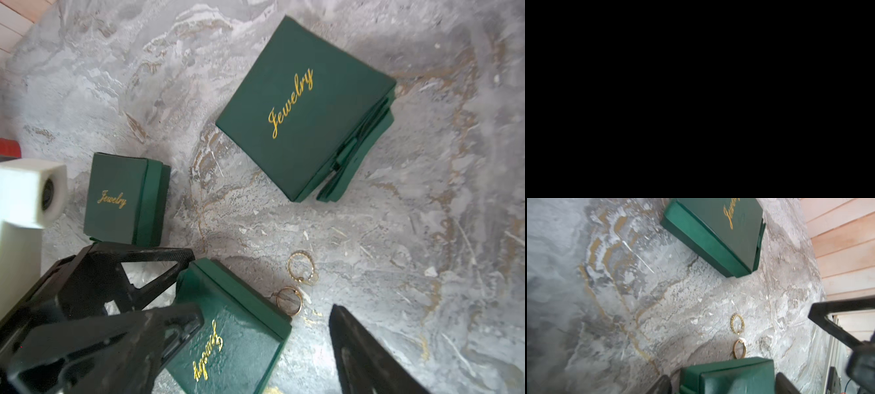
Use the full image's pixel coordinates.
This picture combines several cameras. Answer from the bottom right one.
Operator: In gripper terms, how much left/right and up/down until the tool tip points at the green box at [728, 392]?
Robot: Right by 0.3 cm and down by 0.7 cm.
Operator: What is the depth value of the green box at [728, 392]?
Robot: 9.5 cm.
